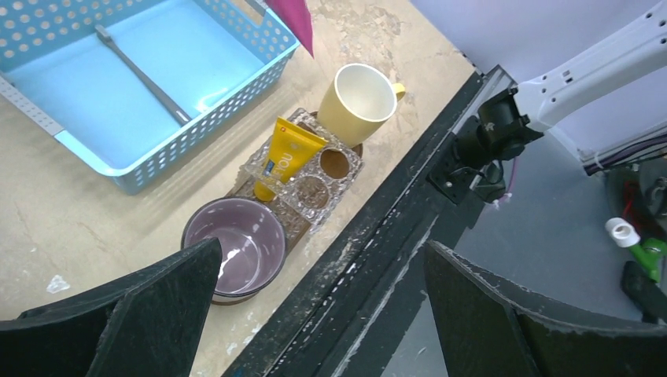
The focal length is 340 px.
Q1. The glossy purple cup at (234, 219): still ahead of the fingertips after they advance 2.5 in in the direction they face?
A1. yes

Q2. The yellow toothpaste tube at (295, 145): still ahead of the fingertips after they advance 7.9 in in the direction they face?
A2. no

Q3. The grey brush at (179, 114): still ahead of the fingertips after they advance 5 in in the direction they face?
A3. yes

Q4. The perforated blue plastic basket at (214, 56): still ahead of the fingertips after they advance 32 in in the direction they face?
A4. no

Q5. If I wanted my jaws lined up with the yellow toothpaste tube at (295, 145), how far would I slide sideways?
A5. 1.2 in left

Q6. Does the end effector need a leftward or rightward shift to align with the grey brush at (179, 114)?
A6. left

